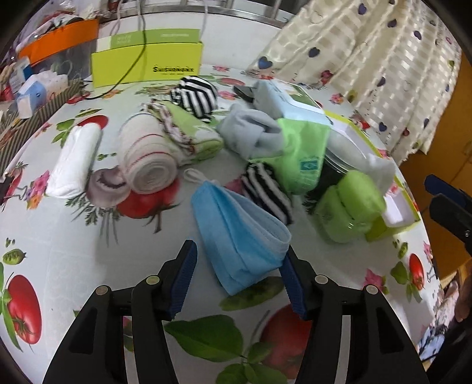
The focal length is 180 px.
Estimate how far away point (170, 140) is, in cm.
15.3
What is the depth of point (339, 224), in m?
0.139
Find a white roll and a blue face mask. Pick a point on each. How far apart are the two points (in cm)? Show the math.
White roll: pixel (146, 155), depth ≈ 11.9 cm
Blue face mask: pixel (246, 243), depth ≈ 10.7 cm
Gap in the image plane ≈ 9.3 cm
Depth gap = 11.9 - 10.7 = 1.2 cm
Straight-line distance = sqrt(gap in the image plane^2 + depth gap^2) = sqrt(9.3^2 + 1.2^2) = 9.4 cm
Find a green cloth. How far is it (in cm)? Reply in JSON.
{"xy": [298, 167], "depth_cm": 16.2}
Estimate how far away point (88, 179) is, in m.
0.141
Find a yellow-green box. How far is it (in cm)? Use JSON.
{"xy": [162, 60], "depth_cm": 29.4}
